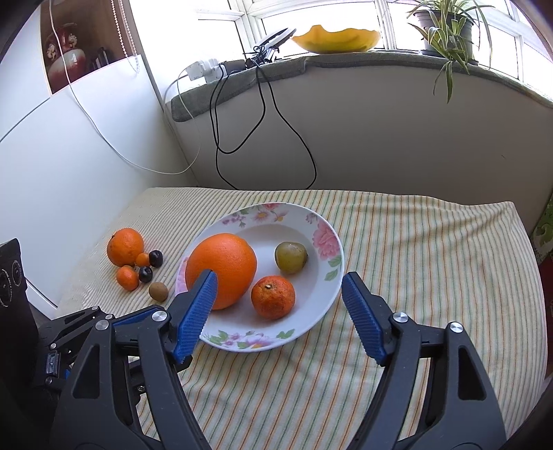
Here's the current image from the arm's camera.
Report the depth value at the point at column 114, row 226. 424 millimeters
Report the depth value at the point at column 260, row 374. 146 millimeters
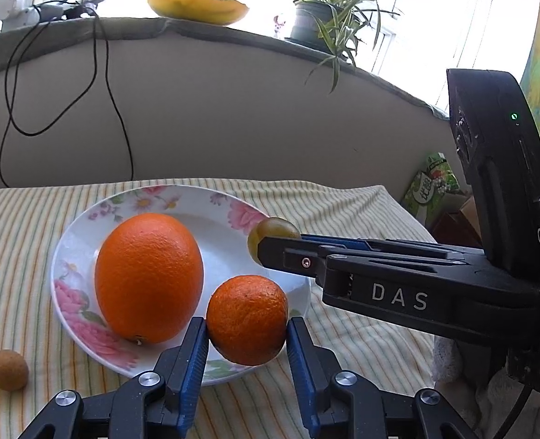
Report the depth value at the point at column 320, row 67. 483 millimeters
Report the depth value at the point at column 138, row 339. 128 millimeters
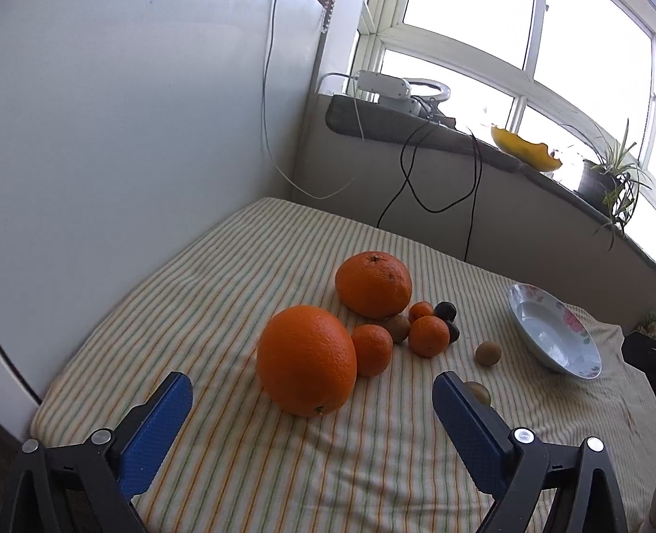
Report the depth value at the point at column 496, row 377. 241 millimeters
Report the depth value at the point at column 365, row 139. 559 millimeters
